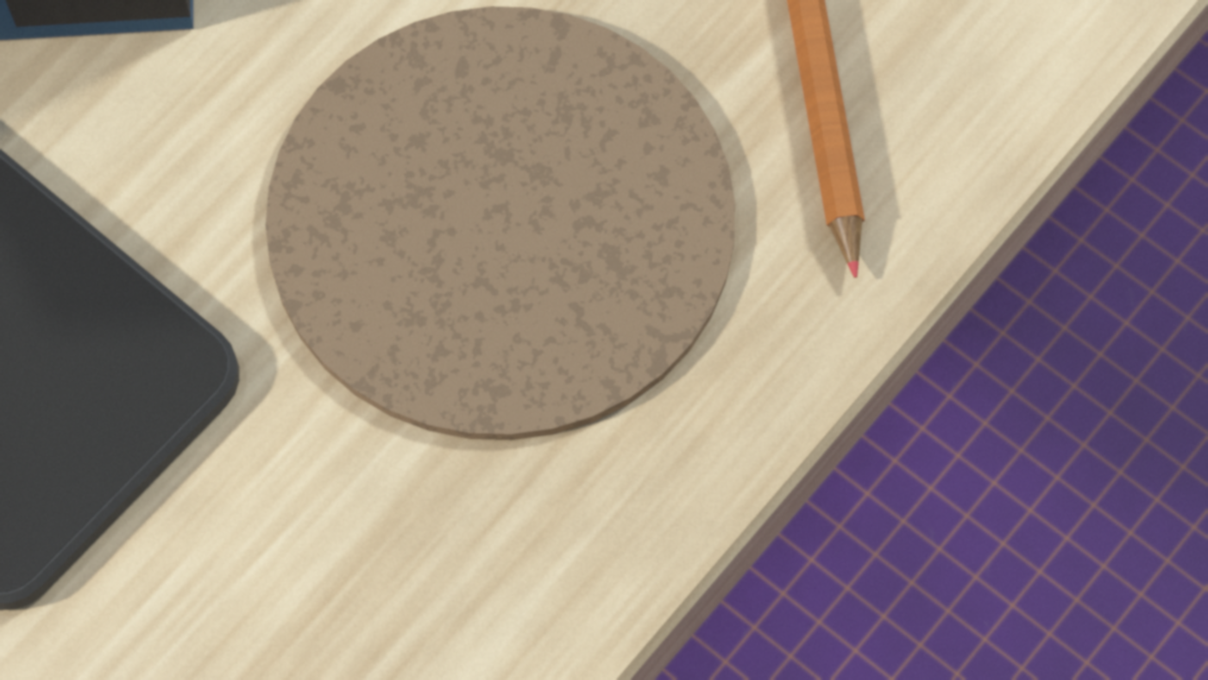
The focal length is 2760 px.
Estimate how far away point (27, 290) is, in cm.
60.3
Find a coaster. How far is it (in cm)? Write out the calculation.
Position in the image: (500, 223)
Opposite edges: (266, 223), (734, 223)
Size in pixels = 734 - 266 = 468 px
True size: about 10.4 cm
Depth = focal length * true size / size in pixels = 2760 * 10.4 / 468 = 61.3 cm
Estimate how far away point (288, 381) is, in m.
0.604
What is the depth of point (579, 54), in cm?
63.0
